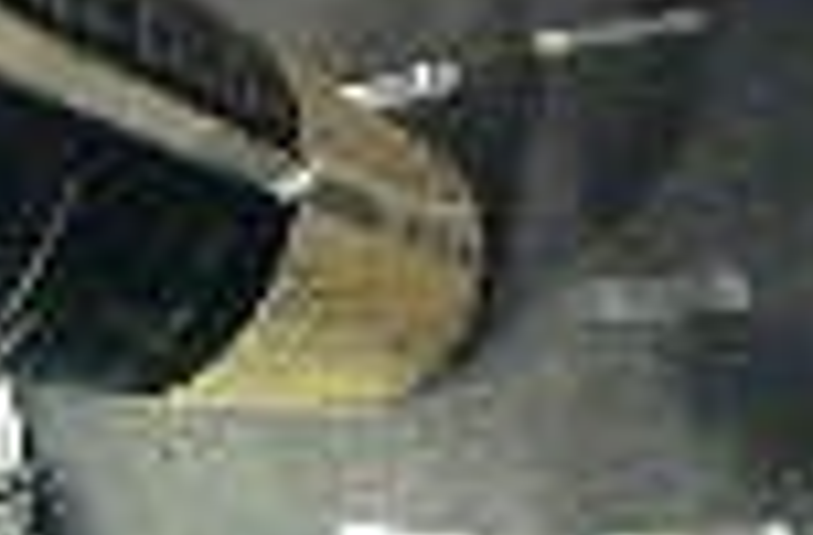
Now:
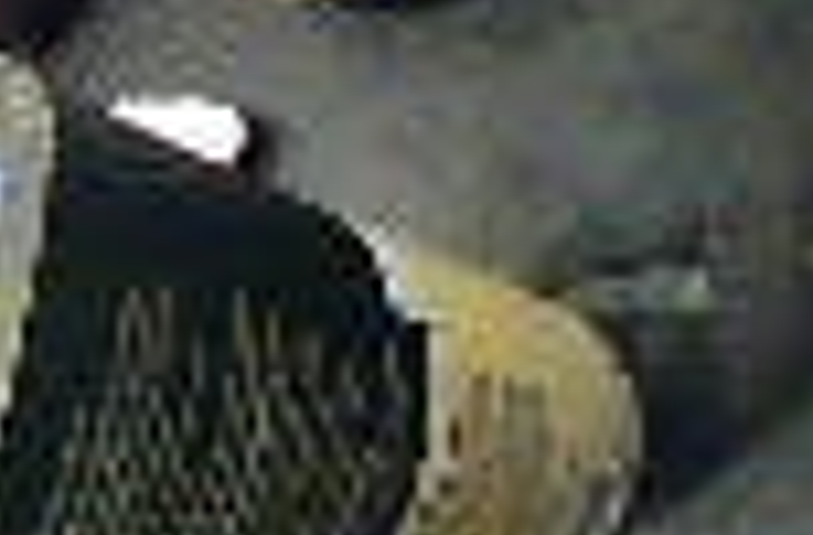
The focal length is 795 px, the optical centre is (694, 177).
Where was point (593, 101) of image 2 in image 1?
out of view
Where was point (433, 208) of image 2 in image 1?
hidden
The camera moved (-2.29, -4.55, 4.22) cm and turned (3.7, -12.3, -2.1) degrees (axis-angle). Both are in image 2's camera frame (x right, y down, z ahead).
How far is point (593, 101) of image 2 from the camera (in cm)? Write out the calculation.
Same point in image 1: out of view, so can't triangulate
Estimated depth ≈ 24.6 cm
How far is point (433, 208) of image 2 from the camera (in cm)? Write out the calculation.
Same point in image 1: hidden, so can't triangulate
Estimated depth ≈ 25.9 cm
